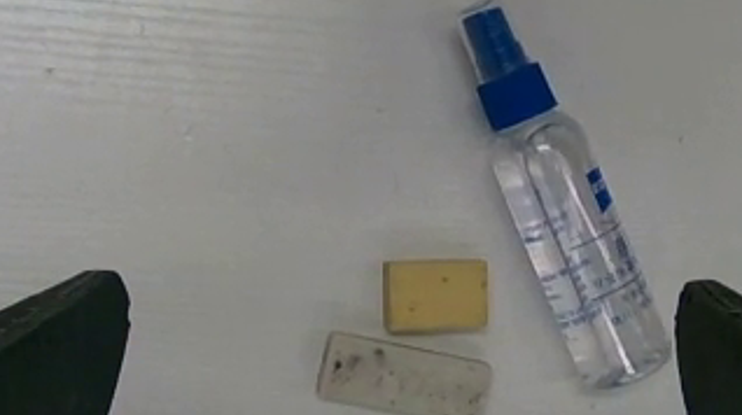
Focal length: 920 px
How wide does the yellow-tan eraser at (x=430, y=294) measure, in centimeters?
Just about 2 cm.
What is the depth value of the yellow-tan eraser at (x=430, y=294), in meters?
Estimated at 0.29 m.
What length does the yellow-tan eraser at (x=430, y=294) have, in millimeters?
32 mm, roughly.
